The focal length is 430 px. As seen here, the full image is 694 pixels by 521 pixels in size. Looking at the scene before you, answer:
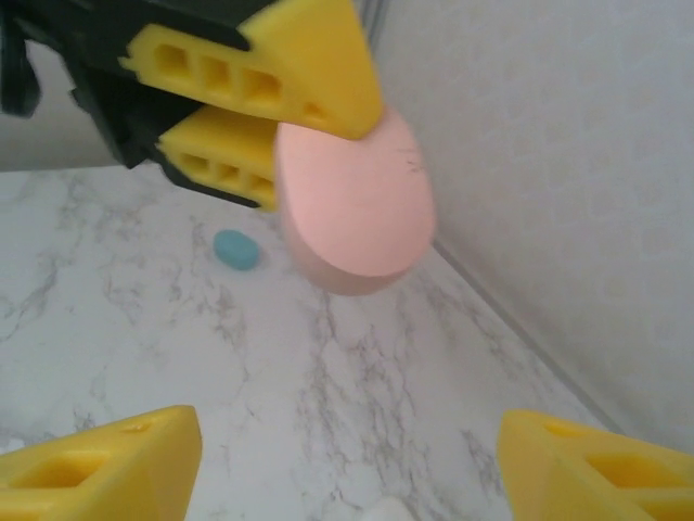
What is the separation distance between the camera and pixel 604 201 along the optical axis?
0.471 m

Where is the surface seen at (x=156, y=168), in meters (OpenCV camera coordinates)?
(-0.297, -0.142, 0.652)

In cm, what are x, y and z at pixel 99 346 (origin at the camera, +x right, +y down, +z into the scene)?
(-24.4, 8.4, 41.1)

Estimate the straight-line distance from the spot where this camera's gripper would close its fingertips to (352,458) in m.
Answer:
0.331

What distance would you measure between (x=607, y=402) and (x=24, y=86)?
0.607m

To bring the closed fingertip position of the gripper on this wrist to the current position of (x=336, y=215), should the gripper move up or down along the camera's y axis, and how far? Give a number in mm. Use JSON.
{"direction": "up", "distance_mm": 47}

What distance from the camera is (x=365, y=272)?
106 millimetres

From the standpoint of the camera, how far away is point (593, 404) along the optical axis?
0.510m

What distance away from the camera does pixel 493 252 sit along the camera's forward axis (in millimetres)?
622

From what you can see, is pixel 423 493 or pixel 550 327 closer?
pixel 423 493

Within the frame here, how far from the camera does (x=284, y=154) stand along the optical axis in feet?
0.355

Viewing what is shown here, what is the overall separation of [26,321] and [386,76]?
63.7 cm

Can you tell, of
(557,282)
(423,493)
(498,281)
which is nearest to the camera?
(423,493)

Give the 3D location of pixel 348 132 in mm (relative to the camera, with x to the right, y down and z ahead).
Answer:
(0, -33, 110)

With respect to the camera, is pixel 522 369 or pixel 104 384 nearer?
pixel 104 384

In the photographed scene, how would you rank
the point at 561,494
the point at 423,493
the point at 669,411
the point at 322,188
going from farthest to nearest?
the point at 669,411, the point at 423,493, the point at 322,188, the point at 561,494

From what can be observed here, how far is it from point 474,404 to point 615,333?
189 mm

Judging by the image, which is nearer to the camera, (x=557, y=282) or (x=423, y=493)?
(x=423, y=493)

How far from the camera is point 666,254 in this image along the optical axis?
1.407 ft

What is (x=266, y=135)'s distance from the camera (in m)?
0.135

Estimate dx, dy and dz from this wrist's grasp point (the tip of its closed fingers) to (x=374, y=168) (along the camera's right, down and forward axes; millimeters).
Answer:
(6, -60, 18)

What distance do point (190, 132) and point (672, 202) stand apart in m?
0.465

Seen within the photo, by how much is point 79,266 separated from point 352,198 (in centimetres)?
48.1

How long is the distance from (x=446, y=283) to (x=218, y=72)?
1.776ft

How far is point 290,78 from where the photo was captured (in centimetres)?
10.0

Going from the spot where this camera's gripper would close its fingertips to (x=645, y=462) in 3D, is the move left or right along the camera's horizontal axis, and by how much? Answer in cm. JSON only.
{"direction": "right", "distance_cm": 4.7}

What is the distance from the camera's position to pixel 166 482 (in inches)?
3.05
